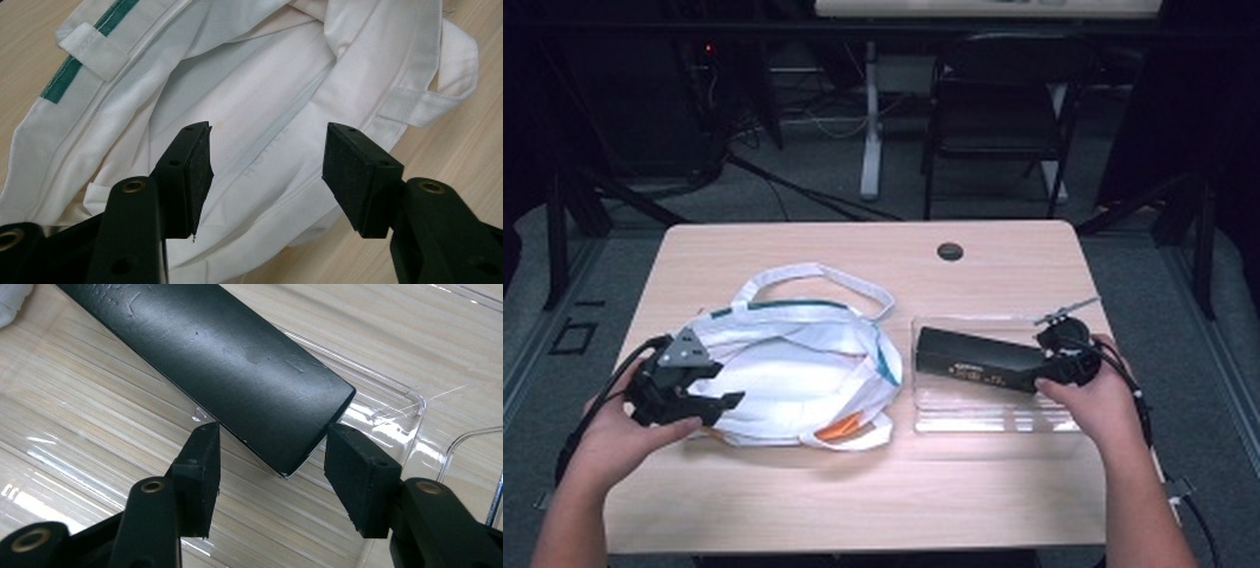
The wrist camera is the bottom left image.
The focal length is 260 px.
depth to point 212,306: 4.7 in
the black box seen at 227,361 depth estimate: 4.5 in
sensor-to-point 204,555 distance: 5.9 in
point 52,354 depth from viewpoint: 6.9 in
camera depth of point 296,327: 7.0 in
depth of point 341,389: 4.3 in
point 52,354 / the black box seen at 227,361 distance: 5.5 in
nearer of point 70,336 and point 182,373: Point 182,373
